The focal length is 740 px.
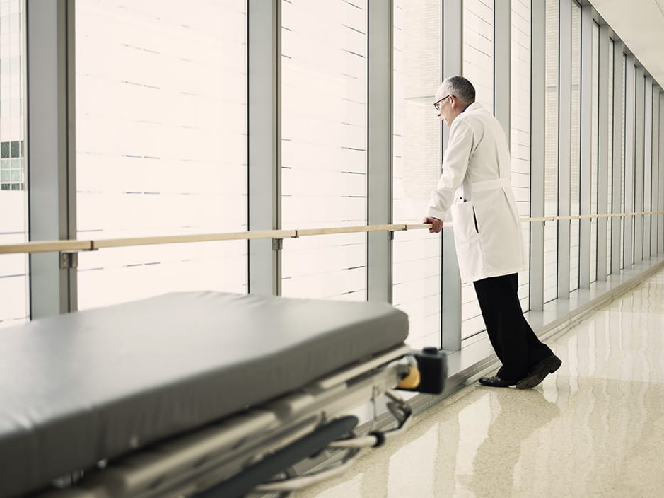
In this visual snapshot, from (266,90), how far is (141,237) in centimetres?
98

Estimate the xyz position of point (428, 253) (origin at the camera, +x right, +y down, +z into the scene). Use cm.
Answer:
(58, 3, 445)

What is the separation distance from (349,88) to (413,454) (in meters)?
1.75

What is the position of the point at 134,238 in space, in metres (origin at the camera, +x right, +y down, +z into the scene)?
(-0.55, -0.03, 2.07)

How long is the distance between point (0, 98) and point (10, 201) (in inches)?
11.2

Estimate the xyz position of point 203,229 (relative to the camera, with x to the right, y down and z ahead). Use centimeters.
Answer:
(-47, -7, 274)

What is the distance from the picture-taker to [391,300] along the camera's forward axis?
3.70 m

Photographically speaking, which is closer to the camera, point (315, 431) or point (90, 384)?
point (90, 384)

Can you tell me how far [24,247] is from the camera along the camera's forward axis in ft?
5.73

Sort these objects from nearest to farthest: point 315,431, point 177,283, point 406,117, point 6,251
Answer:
point 315,431
point 6,251
point 177,283
point 406,117

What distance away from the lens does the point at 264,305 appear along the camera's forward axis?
5.54 feet

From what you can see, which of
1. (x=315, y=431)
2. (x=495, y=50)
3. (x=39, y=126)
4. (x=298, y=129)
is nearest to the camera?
(x=315, y=431)

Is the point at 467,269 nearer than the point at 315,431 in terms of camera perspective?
No

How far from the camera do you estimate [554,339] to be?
559 centimetres

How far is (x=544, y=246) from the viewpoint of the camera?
254 inches

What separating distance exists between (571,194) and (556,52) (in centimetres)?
145

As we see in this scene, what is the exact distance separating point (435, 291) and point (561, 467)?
6.11ft

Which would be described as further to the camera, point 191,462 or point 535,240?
point 535,240

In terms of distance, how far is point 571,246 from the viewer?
26.1 feet

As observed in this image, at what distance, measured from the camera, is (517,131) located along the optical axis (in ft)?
20.4

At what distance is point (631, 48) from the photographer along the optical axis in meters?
9.42

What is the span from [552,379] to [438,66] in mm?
2008

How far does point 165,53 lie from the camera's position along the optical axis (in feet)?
8.43
